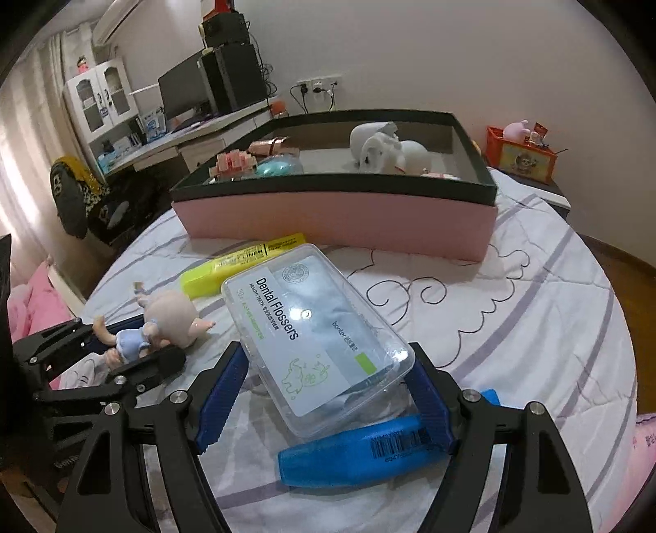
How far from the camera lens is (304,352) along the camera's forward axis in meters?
0.096

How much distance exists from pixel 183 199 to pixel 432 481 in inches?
10.90

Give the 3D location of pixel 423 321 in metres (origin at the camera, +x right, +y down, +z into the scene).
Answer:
(0.057, 0.023, 0.134)

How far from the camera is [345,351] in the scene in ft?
0.313

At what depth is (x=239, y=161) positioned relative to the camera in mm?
193

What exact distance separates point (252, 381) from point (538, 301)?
0.607 ft

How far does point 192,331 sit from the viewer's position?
0.142m

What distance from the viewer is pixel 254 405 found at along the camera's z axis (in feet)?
0.388

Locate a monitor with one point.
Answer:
[185, 88]

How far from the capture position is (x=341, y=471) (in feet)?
0.258

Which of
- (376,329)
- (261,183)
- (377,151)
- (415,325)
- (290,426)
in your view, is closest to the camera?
(290,426)

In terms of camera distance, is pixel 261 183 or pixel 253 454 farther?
pixel 261 183

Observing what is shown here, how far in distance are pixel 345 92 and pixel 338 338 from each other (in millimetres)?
1343

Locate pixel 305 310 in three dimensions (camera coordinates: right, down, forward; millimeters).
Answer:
(-7, 13, 108)

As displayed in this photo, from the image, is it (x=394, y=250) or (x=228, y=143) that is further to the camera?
(x=228, y=143)

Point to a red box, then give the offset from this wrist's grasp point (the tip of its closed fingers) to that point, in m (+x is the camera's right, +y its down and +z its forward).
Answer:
(521, 154), offset (0.842, -0.574, 0.592)

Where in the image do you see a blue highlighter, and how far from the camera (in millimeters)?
(357, 455), 82 millimeters

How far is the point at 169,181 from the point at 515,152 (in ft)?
8.821

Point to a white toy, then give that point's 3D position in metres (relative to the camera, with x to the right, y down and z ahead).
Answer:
(386, 152), at (0.053, -0.108, 0.188)

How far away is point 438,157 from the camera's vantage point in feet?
0.898

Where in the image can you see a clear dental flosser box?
[316,332]

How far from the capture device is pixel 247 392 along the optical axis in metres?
0.124
